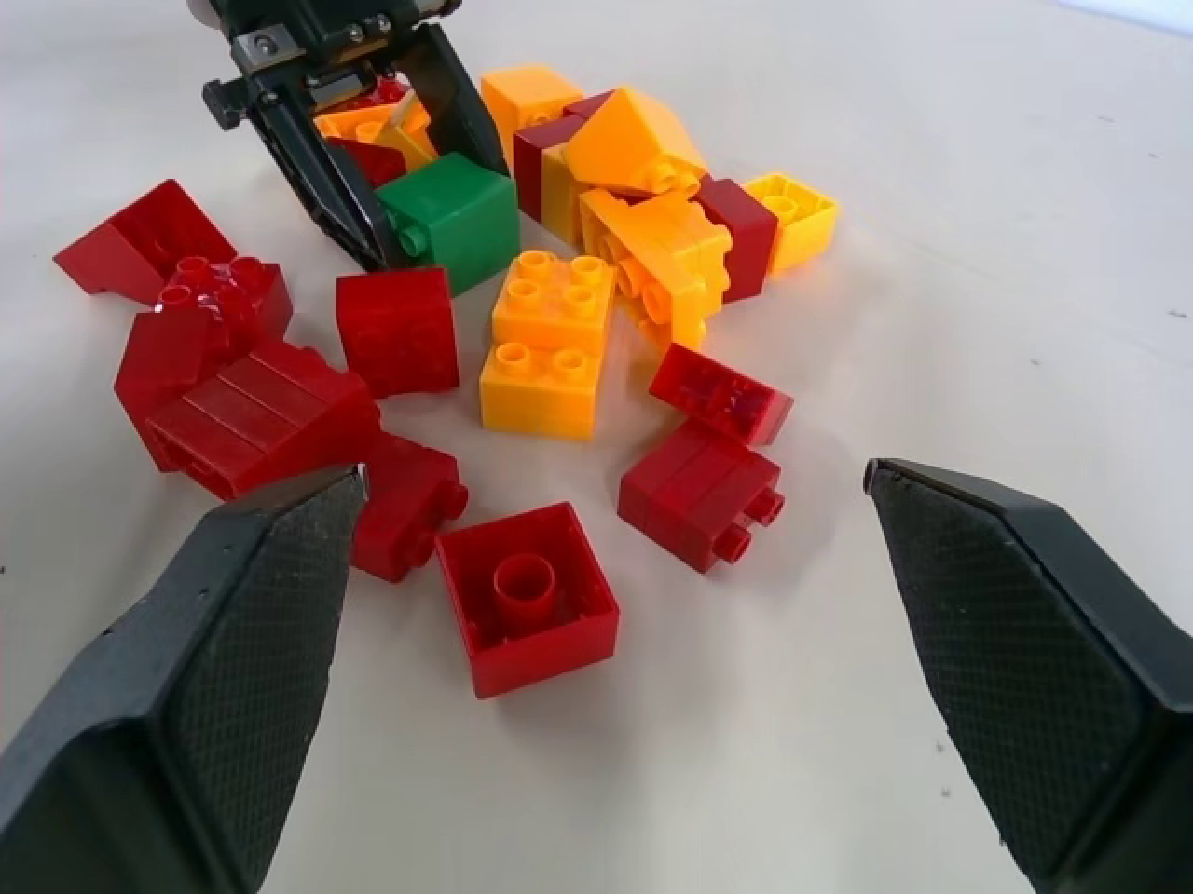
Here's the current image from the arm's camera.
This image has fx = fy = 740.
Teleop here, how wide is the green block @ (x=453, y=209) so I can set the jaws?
Width-wise, the green block @ (x=453, y=209) comes in at 42 mm.

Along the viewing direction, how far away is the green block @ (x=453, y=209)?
The distance between the lens and the green block @ (x=453, y=209) is 228 mm.

